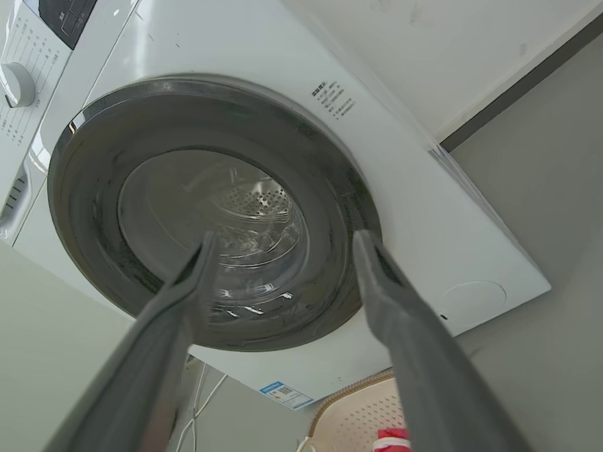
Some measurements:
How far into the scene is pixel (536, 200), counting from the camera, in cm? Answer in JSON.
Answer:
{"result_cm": 72.2}
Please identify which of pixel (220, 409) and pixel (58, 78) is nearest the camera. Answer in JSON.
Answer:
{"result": "pixel (58, 78)"}
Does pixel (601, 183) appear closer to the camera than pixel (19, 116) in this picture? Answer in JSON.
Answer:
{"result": false}
